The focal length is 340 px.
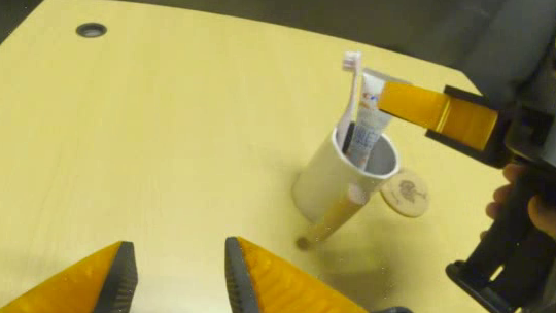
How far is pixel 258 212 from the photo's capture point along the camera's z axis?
1.230ft

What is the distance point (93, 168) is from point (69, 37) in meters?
0.33

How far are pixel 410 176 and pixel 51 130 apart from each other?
0.52 metres

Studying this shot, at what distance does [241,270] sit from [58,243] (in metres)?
0.24

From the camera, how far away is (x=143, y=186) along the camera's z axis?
1.116 ft

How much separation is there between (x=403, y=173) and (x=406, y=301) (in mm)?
224

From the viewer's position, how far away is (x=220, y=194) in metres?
0.37

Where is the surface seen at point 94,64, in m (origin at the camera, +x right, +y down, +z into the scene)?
(-0.286, -0.163, 0.440)

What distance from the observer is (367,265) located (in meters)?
0.38

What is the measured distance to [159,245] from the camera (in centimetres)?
30.3

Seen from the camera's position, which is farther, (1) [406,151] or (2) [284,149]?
(1) [406,151]

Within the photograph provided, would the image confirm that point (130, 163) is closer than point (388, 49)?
Yes

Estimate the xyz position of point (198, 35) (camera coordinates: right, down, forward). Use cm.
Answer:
(-14.8, -26.8, 58.9)

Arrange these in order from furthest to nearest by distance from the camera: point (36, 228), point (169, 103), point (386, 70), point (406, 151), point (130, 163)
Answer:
point (386, 70) → point (406, 151) → point (169, 103) → point (130, 163) → point (36, 228)

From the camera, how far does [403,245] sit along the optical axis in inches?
16.26

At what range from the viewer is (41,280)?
0.23 meters

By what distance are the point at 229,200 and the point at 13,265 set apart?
24.5 cm

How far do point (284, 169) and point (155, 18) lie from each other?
460 millimetres

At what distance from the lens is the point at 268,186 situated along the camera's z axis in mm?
404

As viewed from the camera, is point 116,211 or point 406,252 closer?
point 116,211

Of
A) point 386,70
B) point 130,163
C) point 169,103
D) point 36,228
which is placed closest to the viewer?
point 36,228

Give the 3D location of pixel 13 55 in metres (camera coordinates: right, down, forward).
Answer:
(-0.429, -0.183, 0.389)

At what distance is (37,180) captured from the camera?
290 millimetres
